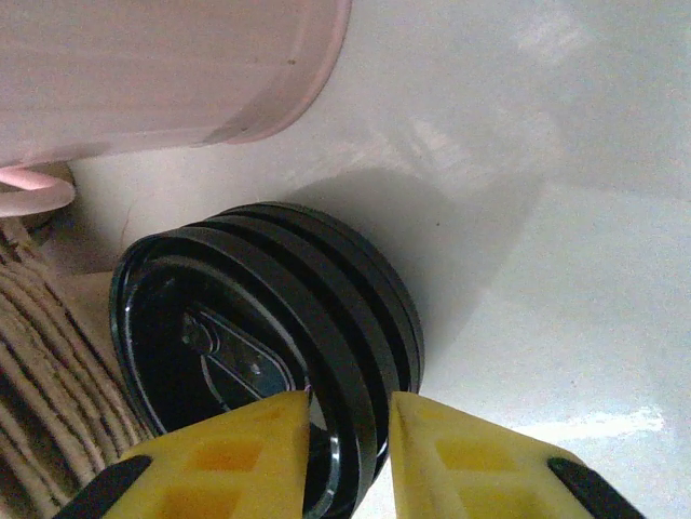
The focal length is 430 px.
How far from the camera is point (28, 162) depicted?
0.248 feet

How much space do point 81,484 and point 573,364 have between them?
0.16 meters

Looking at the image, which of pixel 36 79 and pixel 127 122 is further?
pixel 127 122

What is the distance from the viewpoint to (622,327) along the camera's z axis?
4.24 inches

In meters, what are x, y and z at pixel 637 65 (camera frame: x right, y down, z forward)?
(0.063, -0.041, 0.090)

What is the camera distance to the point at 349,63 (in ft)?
0.39

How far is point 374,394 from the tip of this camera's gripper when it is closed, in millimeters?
9

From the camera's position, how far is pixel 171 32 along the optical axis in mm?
74

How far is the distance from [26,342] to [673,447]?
0.20m

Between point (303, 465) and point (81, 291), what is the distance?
13.1cm

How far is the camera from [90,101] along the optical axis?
0.234 ft

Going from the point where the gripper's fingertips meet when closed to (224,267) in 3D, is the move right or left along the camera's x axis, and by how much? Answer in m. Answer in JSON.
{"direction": "left", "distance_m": 0.028}

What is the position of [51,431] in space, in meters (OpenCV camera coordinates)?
(-0.092, 0.054, 0.132)

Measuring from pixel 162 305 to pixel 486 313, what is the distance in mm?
98

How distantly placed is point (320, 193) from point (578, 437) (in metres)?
0.11

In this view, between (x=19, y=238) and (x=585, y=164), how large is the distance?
0.20m

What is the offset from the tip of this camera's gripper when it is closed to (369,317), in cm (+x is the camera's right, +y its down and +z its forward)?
(0.5, -2.0, 0.9)

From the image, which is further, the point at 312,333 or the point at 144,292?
the point at 144,292

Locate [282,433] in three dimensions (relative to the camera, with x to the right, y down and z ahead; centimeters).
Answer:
(-1.0, 2.9, 7.1)

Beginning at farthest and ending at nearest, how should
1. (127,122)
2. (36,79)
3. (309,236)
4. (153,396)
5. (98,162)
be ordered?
(98,162) > (153,396) > (309,236) > (127,122) > (36,79)

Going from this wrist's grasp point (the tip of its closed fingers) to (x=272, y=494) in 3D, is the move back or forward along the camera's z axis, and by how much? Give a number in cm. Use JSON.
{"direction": "back", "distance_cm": 3.8}

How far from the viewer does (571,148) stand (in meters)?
0.10

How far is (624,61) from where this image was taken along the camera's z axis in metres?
0.09

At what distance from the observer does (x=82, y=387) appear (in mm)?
144

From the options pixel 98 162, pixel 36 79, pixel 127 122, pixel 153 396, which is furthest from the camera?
pixel 98 162

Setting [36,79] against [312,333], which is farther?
[312,333]

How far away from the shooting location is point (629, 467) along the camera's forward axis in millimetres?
118
